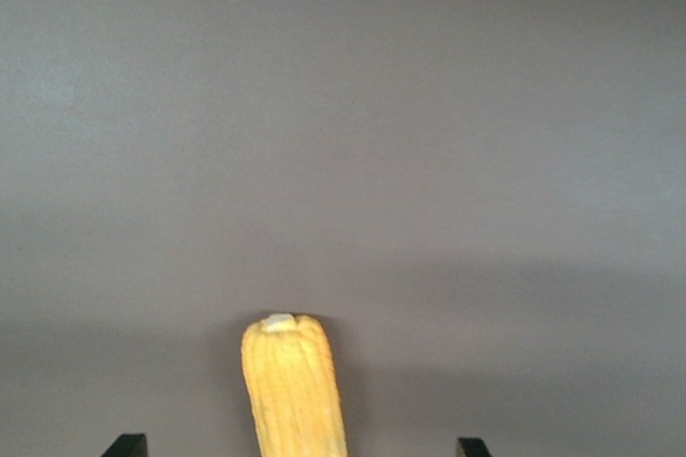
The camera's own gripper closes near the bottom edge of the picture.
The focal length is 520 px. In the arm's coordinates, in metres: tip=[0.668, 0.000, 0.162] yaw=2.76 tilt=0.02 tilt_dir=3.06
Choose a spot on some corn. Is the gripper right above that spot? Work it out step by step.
Corn: at (288, 365)
Going straight down, the gripper lands at: (314, 343)
Gap right in the image ≈ -0.014 m
Gap up in the image ≈ -0.010 m
Image right, in the arm's axes = (cos(yaw), sin(yaw)) = (cos(2.76), sin(2.76)) = (-0.928, 0.372)
Image up, in the arm's axes = (-sin(yaw), cos(yaw)) = (-0.372, -0.928)
Move = gap right × image right + gap up × image up = -0.014 × (-0.928, 0.372) + (-0.010) × (-0.372, -0.928) = (0.017, 0.004) m
New position = tip + move = (0.668, 0.000) + (0.017, 0.004) = (0.685, 0.004) m
Length of the move = √(0.017² + 0.004²) = 0.017 m
Lined up (within 0.02 m)? 0.017 < 0.02, so yes
